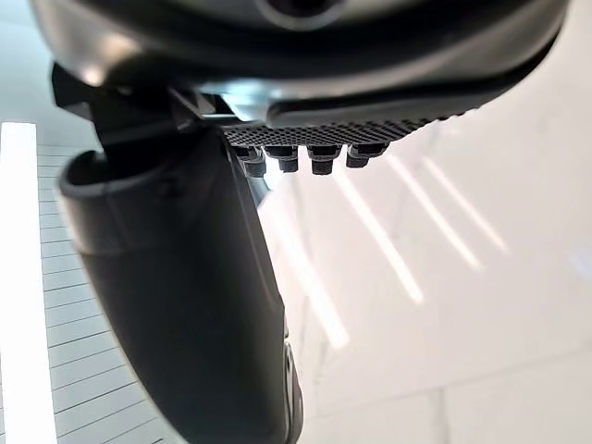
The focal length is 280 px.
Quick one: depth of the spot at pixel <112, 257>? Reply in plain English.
Looks like 4.8 centimeters.
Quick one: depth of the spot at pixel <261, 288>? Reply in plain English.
Looks like 6.9 centimeters.
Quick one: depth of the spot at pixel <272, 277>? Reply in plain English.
Looks like 8.2 centimeters.
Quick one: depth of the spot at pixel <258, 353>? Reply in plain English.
Looks like 6.7 centimeters.
